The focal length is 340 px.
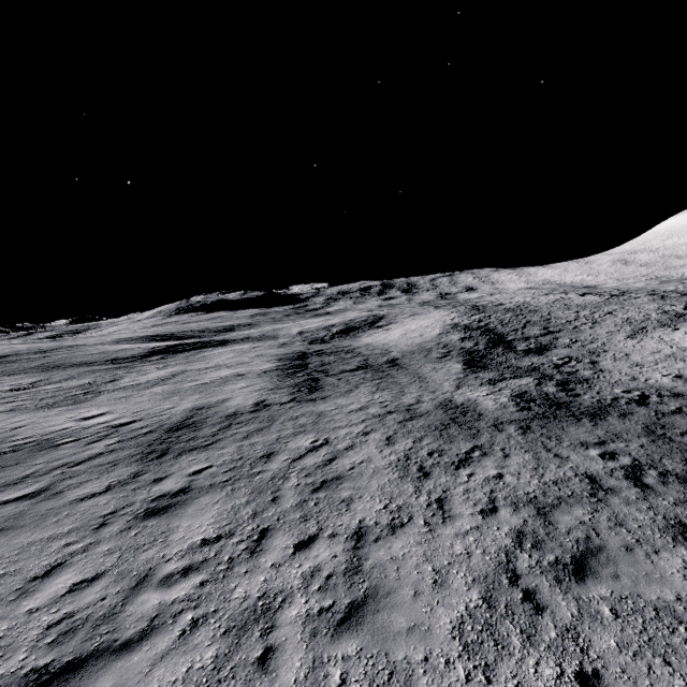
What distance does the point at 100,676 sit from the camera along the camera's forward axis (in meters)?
4.71

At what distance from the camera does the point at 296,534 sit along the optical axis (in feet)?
24.4

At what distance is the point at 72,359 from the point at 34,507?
35.5 metres

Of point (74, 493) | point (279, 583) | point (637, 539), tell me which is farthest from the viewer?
point (74, 493)

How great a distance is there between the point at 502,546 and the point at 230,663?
504 cm

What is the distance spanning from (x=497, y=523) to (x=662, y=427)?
9102 millimetres

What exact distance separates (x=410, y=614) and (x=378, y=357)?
905 inches

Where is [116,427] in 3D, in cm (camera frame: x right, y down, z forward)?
(-1037, 385, 1569)

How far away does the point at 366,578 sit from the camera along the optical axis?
20.0 ft

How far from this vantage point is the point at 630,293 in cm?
4928

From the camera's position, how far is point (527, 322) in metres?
36.6

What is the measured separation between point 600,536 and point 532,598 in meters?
2.42

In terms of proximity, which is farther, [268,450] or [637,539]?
[268,450]

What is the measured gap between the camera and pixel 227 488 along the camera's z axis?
958cm

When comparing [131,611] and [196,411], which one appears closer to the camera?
[131,611]

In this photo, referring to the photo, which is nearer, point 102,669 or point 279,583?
point 102,669

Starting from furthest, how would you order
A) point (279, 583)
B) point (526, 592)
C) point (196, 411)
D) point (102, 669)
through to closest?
1. point (196, 411)
2. point (279, 583)
3. point (526, 592)
4. point (102, 669)

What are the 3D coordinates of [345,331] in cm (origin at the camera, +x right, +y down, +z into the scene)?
(23, -173, 4809)

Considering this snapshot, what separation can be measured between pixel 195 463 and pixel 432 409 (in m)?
9.62

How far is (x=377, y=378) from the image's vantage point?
21750 mm

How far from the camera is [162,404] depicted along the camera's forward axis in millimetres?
18906

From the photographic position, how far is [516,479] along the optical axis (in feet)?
29.6

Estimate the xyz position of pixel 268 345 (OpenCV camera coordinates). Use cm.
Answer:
(-887, 19, 4084)
